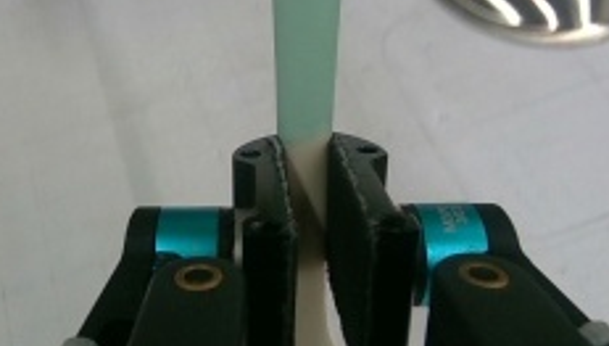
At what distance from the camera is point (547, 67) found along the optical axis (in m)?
0.33

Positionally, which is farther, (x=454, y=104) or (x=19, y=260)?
(x=454, y=104)

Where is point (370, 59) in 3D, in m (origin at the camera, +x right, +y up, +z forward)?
(0.036, 0.063, 0.323)

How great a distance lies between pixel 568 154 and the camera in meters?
0.30

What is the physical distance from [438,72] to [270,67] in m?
0.09

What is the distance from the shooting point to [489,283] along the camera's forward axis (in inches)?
2.82

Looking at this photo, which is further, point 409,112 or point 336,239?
point 409,112

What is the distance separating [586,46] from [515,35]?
3.9 cm

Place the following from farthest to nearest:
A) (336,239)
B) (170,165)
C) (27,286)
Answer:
1. (170,165)
2. (27,286)
3. (336,239)

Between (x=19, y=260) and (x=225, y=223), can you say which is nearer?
(x=225, y=223)

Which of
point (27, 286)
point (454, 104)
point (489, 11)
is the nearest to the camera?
point (27, 286)

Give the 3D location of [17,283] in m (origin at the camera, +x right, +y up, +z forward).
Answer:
(-0.135, -0.052, 0.257)

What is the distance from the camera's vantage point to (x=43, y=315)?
251mm

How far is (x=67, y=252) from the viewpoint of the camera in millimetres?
266

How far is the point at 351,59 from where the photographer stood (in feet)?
1.06

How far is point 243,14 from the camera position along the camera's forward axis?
13.20 inches

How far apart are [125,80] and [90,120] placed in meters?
0.03

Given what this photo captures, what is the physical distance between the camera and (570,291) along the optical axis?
10.55 inches

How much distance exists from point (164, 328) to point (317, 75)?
0.140 ft

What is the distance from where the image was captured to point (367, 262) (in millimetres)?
79

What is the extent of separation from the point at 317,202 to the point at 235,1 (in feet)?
0.87

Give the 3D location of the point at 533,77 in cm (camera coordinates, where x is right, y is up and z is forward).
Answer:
(12.2, 5.1, 32.1)

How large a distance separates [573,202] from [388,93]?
0.340 feet
